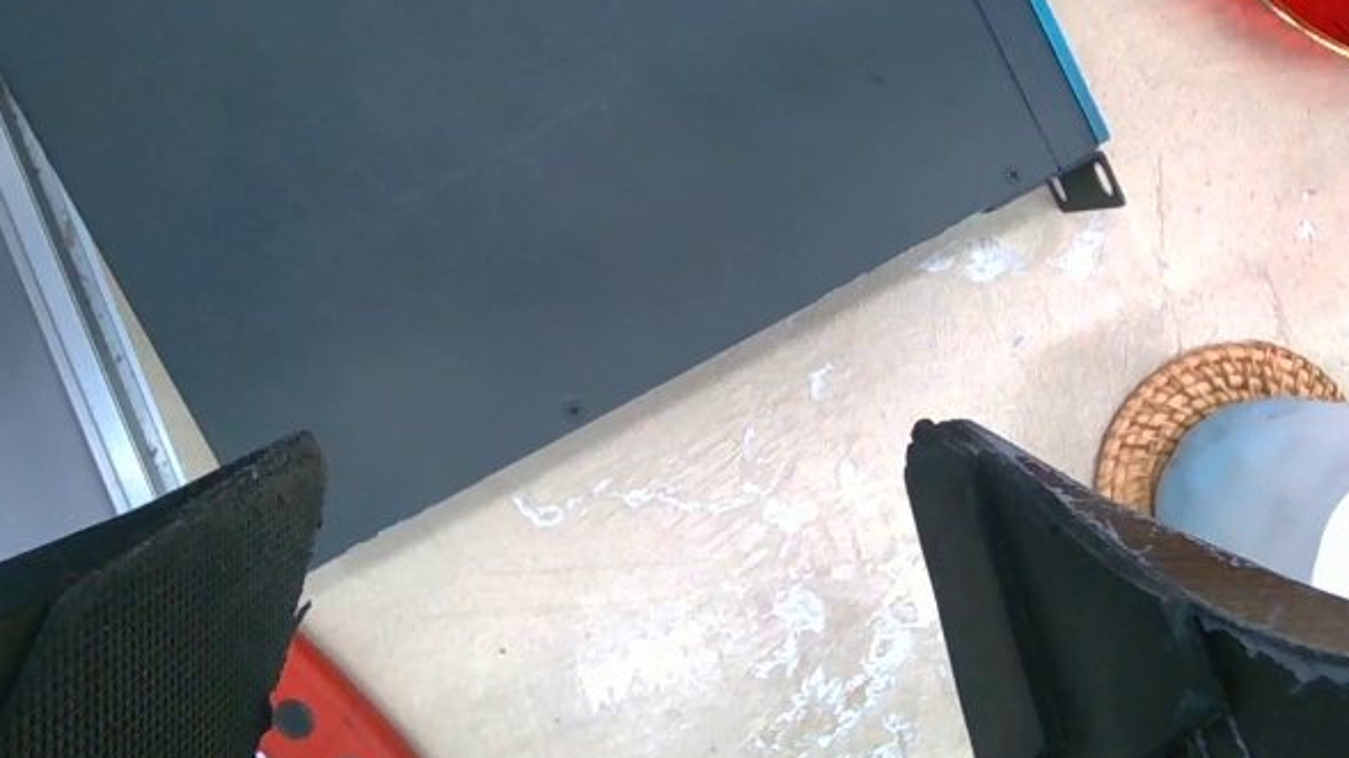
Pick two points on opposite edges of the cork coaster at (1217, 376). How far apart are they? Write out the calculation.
Actual size: about 8.8 cm
Edge pixels: (1098, 472), (1300, 355)
Apparent size = sqrt((1300 - 1098)^2 + (472 - 355)^2) = 233 px
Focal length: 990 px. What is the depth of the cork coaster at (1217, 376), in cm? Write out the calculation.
Distance from the camera = focal length * actual size / apparent size = 990 * 8.8 / 233 = 37.4 cm
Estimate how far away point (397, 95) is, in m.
0.29
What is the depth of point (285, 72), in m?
0.29
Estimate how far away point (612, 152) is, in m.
0.30
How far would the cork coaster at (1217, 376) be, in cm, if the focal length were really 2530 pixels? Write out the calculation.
Distance from the camera = focal length * actual size / apparent size = 2530 * 8.8 / 233 = 95.6 cm
